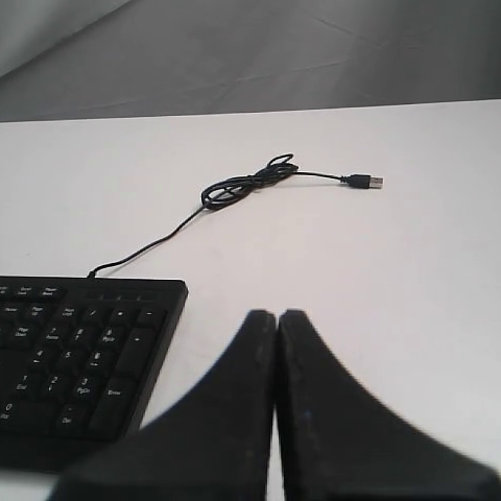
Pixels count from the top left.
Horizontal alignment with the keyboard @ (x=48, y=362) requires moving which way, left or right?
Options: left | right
left
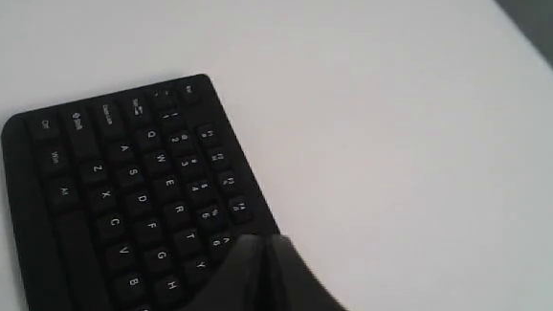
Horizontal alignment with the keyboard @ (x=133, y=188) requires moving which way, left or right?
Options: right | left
left
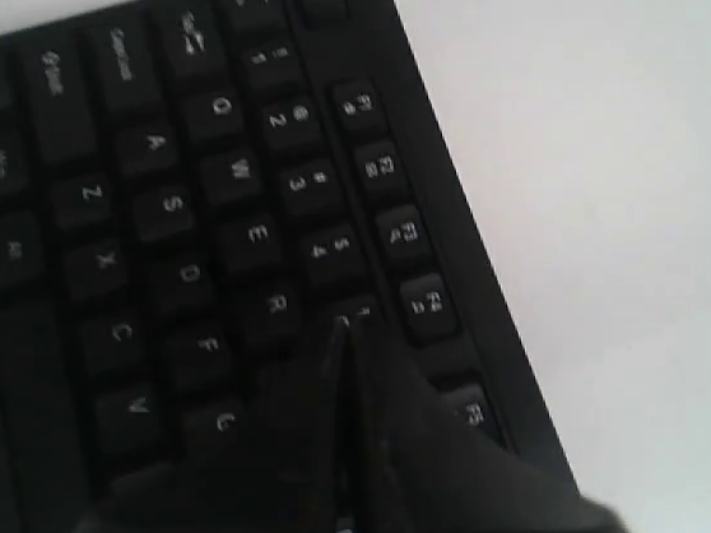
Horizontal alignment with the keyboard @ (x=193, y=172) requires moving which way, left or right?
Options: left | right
left
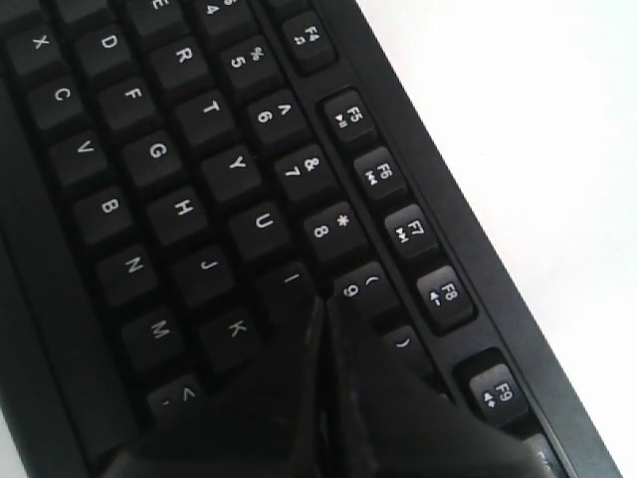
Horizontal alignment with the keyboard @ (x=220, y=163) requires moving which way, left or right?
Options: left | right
left
